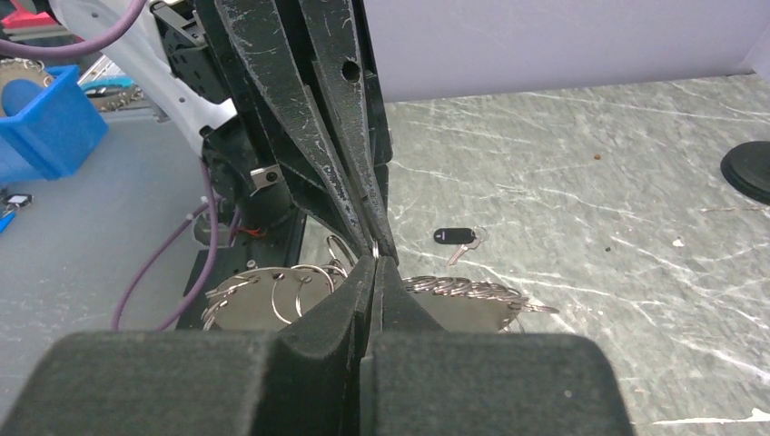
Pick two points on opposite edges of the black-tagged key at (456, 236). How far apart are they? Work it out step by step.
Real size ≈ 4.9 cm
Opposite edges: (433, 236), (475, 236)
Apparent size = 475 − 433 = 42 px
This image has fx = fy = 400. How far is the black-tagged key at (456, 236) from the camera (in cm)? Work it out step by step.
Distance from the camera = focal length × real size ÷ apparent size = 400 × 4.9 ÷ 42 = 46.7 cm
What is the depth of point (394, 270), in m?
0.127
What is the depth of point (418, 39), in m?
0.635
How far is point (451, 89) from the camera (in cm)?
70.3
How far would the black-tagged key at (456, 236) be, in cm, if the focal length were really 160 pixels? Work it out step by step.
Distance from the camera = focal length × real size ÷ apparent size = 160 × 4.9 ÷ 42 = 18.7 cm
